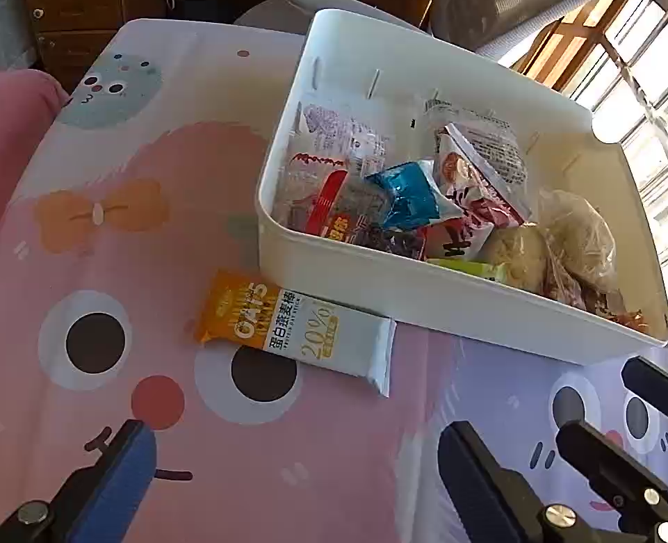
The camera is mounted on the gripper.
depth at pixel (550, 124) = 38.8 centimeters.
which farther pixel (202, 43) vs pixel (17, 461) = Pixel (202, 43).
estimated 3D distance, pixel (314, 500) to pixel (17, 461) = 19.3 centimeters.
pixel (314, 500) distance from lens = 23.2 centimeters.
